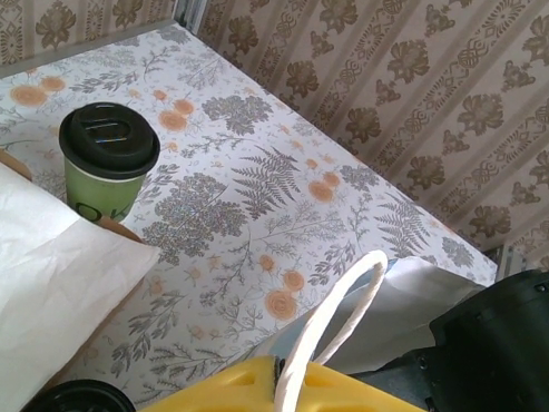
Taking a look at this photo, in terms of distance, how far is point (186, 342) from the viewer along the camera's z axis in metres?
0.423

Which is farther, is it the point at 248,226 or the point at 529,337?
the point at 248,226

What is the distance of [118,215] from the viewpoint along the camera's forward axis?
0.448 meters

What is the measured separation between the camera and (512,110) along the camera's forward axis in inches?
25.94

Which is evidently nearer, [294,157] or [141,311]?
[141,311]

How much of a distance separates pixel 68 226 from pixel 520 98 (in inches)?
24.94

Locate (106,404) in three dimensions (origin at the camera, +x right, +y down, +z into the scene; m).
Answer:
(-0.132, 0.156, 0.332)

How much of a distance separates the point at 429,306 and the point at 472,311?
0.032m

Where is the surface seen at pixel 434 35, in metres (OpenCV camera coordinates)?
(0.242, -0.258, 0.662)

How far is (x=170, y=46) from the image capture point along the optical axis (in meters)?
0.741

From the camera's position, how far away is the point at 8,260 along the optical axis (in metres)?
0.361

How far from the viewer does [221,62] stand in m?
0.771

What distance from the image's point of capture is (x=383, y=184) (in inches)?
28.95

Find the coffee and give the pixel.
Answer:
[110, 165]

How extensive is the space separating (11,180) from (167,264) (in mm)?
172

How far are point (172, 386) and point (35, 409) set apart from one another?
0.118 metres

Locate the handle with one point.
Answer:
(339, 310)

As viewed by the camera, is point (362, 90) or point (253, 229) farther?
point (362, 90)

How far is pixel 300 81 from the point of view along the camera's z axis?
81.4 cm
